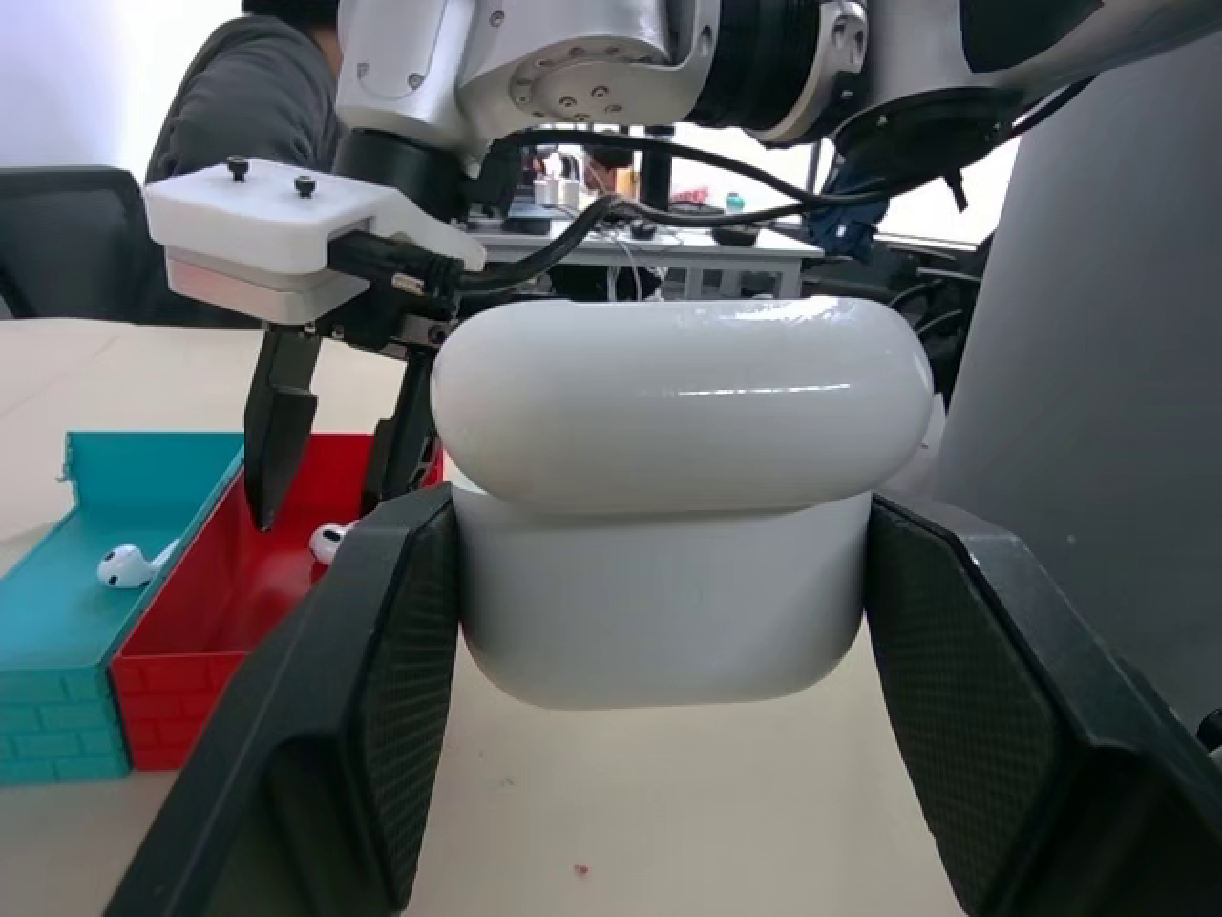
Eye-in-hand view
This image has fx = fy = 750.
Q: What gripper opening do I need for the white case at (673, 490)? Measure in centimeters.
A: 5.0 cm
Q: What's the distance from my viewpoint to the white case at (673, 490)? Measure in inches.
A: 3.1 in
